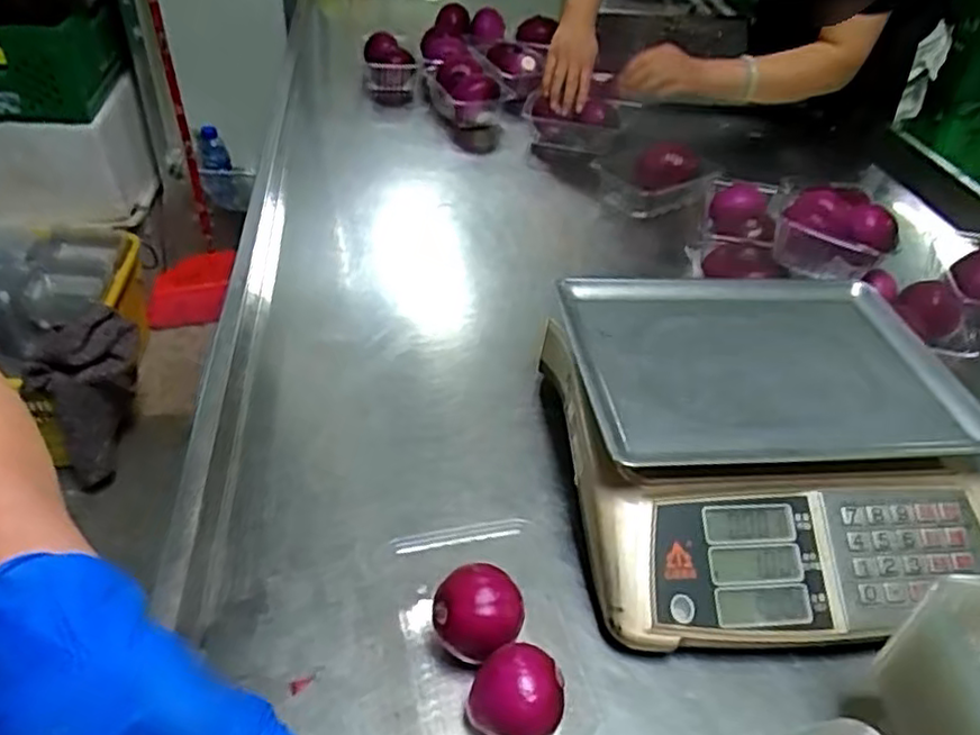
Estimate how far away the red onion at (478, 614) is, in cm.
51.9
